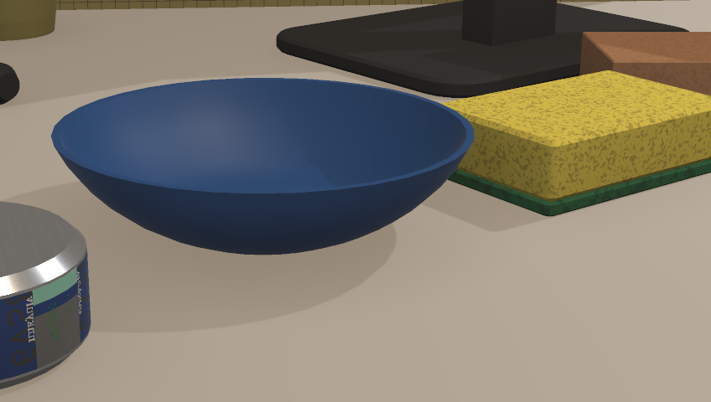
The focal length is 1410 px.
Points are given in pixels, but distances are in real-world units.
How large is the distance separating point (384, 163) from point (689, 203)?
12.8 centimetres

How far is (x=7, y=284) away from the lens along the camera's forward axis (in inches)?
16.00

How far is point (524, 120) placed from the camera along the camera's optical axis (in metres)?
0.589

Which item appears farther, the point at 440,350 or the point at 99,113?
the point at 99,113

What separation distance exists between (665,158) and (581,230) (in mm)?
73

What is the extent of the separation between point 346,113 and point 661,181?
13.9 cm

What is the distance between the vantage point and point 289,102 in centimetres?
61.9

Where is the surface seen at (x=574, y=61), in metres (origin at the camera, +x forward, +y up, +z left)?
(0.794, 0.079, -0.123)

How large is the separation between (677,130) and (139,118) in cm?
22.9

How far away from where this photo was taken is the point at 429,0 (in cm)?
128.1

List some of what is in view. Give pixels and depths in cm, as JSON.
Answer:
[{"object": "monitor", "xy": [457, 50], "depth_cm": 81.3}]

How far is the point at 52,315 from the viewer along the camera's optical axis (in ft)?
1.374

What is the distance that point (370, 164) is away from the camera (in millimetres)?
592

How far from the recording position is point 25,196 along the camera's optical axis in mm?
585

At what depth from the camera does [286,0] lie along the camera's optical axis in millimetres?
1260

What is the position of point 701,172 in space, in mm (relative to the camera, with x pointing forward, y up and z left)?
(623, 13, -153)

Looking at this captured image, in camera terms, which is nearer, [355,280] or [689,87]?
[355,280]
